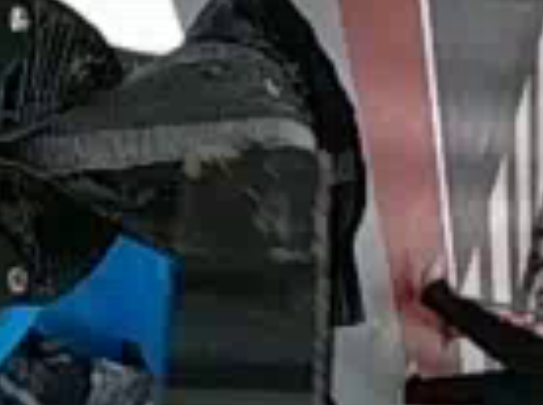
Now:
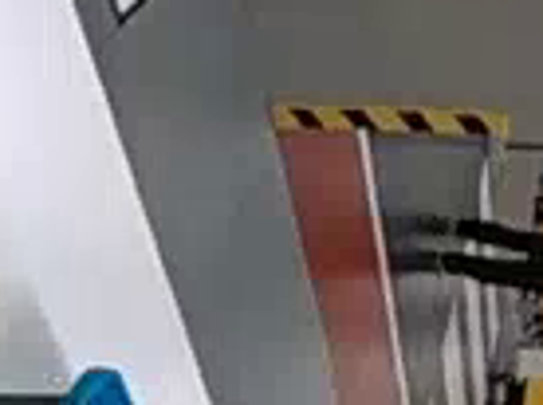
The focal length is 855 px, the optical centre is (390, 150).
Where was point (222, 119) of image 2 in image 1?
out of view
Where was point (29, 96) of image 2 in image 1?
out of view
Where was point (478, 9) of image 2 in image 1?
out of view
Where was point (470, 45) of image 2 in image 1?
out of view
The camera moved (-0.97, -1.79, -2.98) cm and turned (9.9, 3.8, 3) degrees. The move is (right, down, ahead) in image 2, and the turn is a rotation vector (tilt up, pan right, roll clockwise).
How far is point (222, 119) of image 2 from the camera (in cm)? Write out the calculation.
Same point in image 1: out of view, so can't triangulate
Estimated depth ~ 251.0 cm
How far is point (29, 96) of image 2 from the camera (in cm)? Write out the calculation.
Same point in image 1: out of view, so can't triangulate
Estimated depth ~ 56.0 cm
